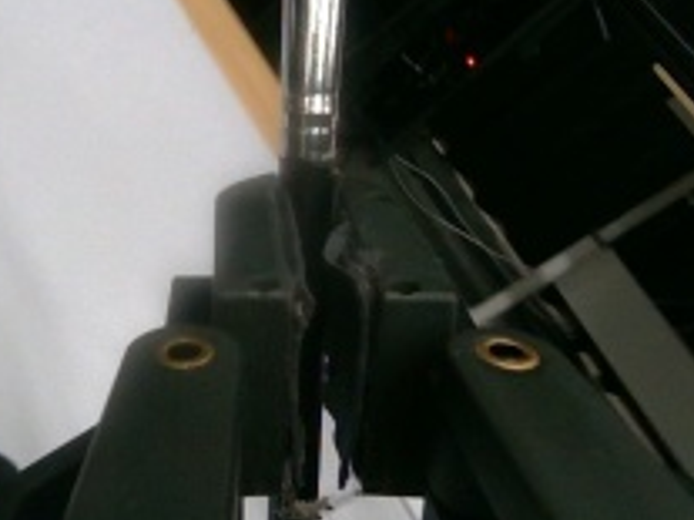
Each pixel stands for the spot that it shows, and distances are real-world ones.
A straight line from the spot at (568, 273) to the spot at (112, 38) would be 1.57 m long.
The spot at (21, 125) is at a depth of 0.34 m.
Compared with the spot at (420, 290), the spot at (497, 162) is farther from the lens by 2.31 m.
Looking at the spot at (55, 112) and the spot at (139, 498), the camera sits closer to the spot at (139, 498).
